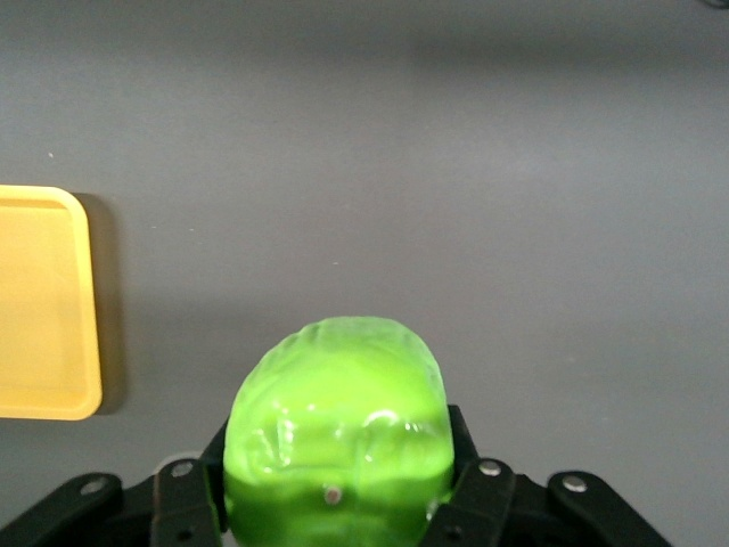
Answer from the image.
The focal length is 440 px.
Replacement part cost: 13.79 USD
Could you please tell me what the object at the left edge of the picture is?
A yellow tray
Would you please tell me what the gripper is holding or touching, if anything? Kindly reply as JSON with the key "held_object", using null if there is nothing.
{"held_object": "shiny bright green rounded object"}
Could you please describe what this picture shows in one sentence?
A black gripper is at the bottom of the view with a shiny, bright green rounded object between its fingers, above a plain grey surface with a yellow tray partly visible at the left.
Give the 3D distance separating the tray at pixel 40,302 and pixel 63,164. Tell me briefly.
They're about 16.4 centimeters apart.
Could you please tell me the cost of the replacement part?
13.79 USD
